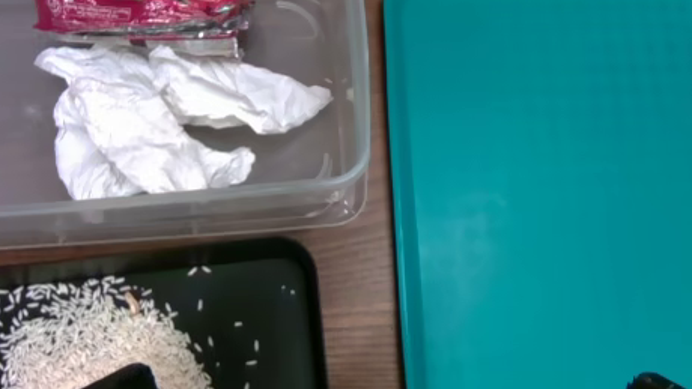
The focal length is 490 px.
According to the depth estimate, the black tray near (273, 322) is 32 cm from the camera.
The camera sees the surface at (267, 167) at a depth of 34 cm.
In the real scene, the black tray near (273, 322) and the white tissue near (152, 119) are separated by 15 cm, point to point.
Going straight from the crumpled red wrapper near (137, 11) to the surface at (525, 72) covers 27 cm.
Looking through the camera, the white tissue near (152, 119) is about 30 cm away.
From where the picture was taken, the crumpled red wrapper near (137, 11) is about 32 cm away.
